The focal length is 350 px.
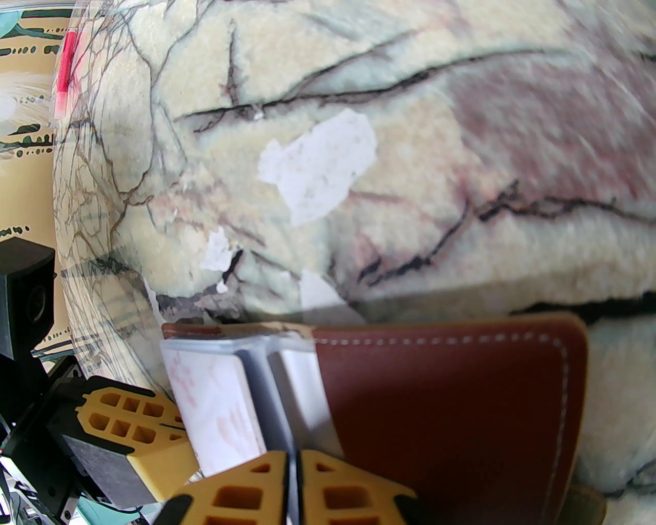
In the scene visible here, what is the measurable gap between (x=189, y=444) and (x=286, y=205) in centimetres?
11.5

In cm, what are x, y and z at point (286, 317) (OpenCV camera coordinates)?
(-0.3, 1.4, 9.4)

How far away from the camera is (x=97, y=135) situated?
210mm

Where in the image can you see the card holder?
(451, 410)

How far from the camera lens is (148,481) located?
116 mm

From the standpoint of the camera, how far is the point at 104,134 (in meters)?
0.194

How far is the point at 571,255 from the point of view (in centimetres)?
4.2

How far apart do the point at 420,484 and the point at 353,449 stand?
0.064 ft

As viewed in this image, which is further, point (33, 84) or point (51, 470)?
point (33, 84)

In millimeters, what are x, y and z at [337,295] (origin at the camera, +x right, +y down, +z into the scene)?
(10, 7, 80)

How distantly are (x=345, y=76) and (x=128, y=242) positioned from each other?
15.6cm

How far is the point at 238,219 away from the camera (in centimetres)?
10.1

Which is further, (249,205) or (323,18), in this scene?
(249,205)

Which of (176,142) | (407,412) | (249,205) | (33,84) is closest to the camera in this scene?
(407,412)

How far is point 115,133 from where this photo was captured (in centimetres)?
17.5

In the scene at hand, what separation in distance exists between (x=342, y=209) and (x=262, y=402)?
2.26 inches

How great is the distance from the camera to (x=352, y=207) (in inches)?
2.85

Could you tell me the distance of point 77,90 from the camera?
268 millimetres
